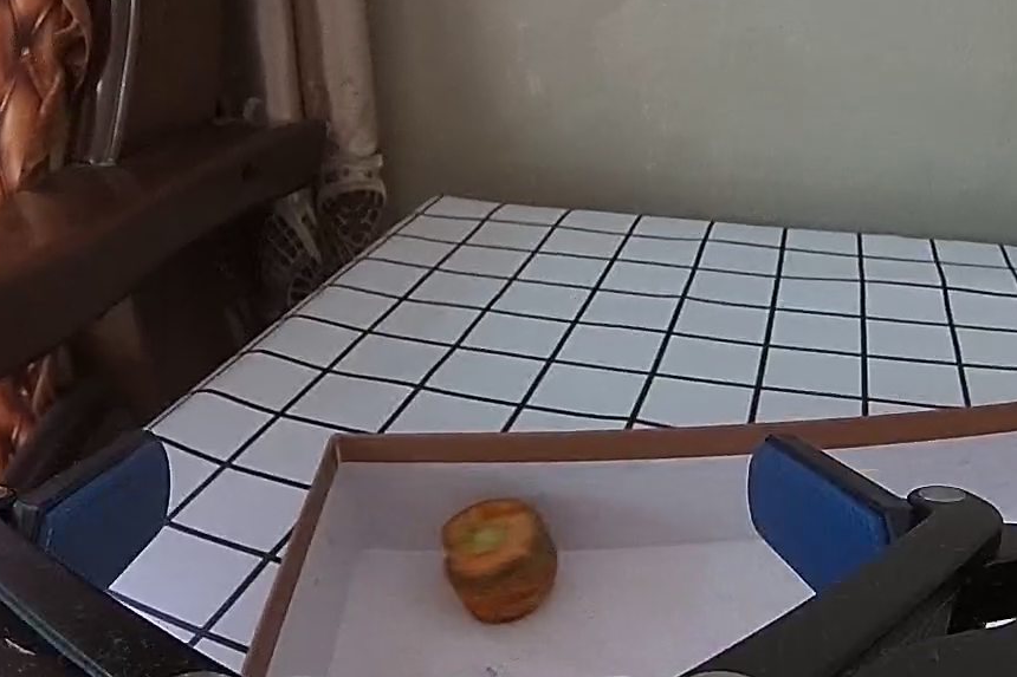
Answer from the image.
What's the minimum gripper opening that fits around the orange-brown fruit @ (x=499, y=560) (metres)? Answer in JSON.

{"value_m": 0.034}

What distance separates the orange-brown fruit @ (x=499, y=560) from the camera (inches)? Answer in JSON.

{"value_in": 9.7}

